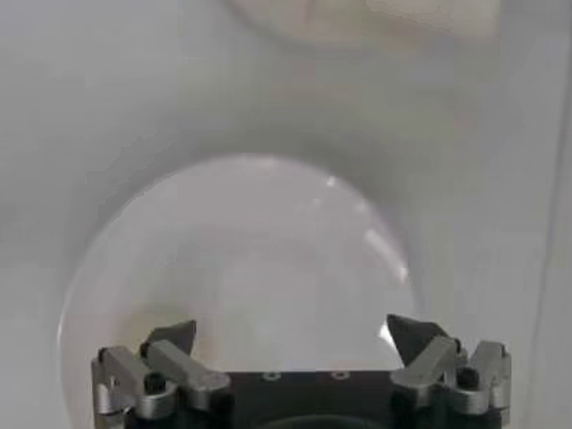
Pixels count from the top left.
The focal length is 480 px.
Of pixel (x=25, y=385) and pixel (x=349, y=349), the more distant from the viewpoint is pixel (x=349, y=349).
The camera is separated from the plate located at (x=241, y=248) by 41.1 centimetres.
When pixel (x=516, y=190) and pixel (x=127, y=209) are compared by camera distance, the farther is pixel (x=516, y=190).
Relative to the camera, pixel (x=97, y=231) sits at a depth of 37.7 centimetres.
The straight-line distance between pixel (x=127, y=209) and the plate located at (x=241, y=248) is 10.2 centimetres.
The Euclidean distance from pixel (x=25, y=385) to pixel (x=97, y=231) measures 13.3 centimetres.
The z-distance from the camera to pixel (x=273, y=81) is 42.0 centimetres.
Relative to the camera, pixel (x=85, y=249) sits at a depth of 37.5 centimetres.
